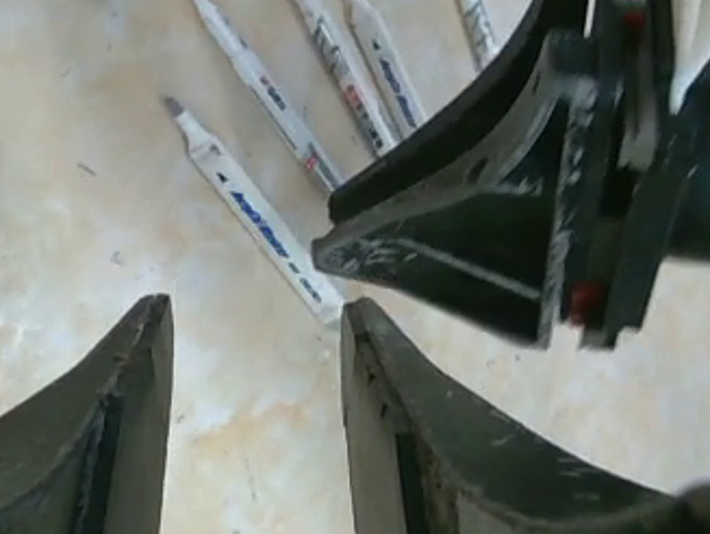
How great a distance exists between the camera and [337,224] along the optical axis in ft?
0.988

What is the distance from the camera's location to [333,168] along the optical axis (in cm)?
33.4

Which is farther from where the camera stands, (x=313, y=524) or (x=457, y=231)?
(x=313, y=524)

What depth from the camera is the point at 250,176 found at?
1.041ft

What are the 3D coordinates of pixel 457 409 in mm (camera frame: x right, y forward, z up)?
(11, 98, -16)

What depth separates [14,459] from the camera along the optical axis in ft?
0.257

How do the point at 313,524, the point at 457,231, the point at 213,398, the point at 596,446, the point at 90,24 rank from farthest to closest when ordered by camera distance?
the point at 596,446 → the point at 313,524 → the point at 213,398 → the point at 90,24 → the point at 457,231

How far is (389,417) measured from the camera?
0.098 meters

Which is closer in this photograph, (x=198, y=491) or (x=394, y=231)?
(x=394, y=231)

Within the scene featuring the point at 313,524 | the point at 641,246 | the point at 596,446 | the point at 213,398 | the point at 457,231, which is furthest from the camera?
the point at 596,446

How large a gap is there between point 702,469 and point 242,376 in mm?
339

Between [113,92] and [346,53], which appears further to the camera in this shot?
[346,53]

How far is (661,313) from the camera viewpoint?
0.514m

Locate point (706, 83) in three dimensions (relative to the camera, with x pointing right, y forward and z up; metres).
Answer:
(0.085, 0.216, 0.045)

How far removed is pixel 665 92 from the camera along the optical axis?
0.643 feet

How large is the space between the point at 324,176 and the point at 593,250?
0.126 m

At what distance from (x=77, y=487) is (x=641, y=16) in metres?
0.181

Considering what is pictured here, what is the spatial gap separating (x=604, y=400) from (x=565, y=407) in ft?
0.117

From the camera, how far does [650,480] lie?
49.2 cm

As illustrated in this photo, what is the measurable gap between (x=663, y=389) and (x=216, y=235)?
1.025 feet

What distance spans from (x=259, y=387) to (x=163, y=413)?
0.175 m

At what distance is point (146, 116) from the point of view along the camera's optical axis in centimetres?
28.8

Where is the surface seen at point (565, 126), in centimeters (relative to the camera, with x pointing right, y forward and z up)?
(4.8, 20.3, 3.3)
